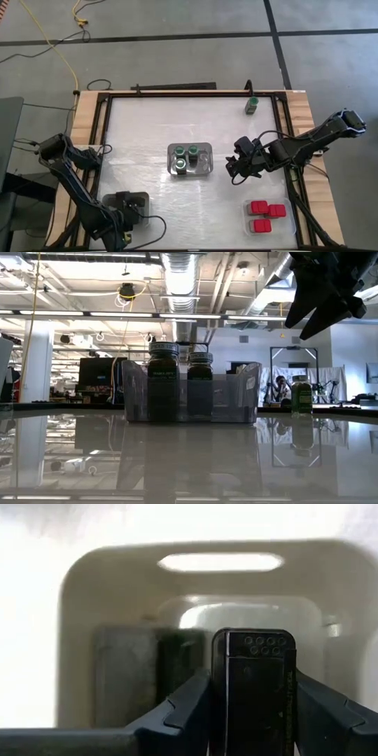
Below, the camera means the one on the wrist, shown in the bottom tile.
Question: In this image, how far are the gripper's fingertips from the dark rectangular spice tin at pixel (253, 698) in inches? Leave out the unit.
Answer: 0.9

